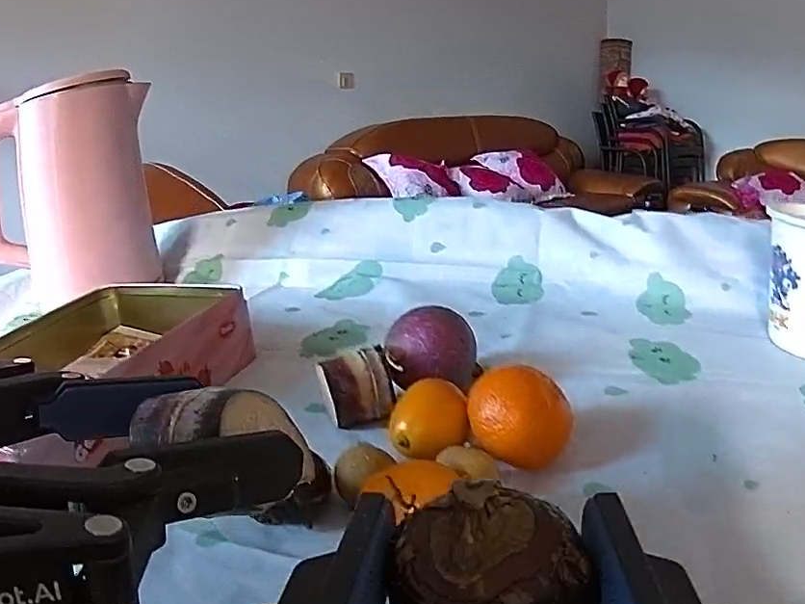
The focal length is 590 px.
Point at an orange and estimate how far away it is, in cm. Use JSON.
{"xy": [517, 412], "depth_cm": 24.6}
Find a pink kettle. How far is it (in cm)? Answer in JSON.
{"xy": [90, 238], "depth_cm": 44.9}
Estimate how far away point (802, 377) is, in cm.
33.8
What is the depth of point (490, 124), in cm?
340.3
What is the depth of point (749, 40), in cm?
357.2
